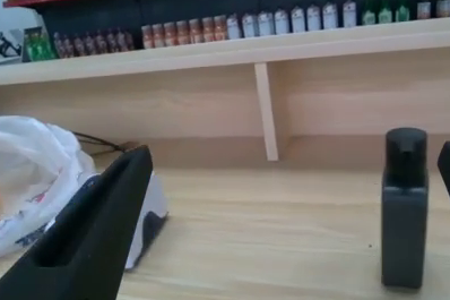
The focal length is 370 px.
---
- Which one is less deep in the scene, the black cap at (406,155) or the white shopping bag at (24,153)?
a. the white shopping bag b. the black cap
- b. the black cap
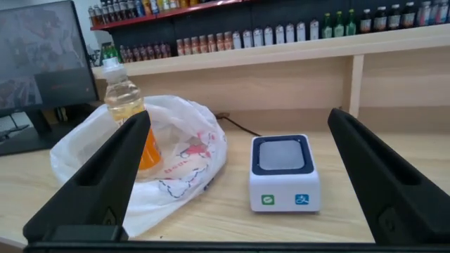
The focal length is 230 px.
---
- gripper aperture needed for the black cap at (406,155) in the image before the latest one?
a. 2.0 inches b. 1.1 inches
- b. 1.1 inches
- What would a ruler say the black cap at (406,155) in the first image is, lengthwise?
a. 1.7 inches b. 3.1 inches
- a. 1.7 inches
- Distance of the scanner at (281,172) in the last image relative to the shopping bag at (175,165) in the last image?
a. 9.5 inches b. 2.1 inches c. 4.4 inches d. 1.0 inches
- a. 9.5 inches
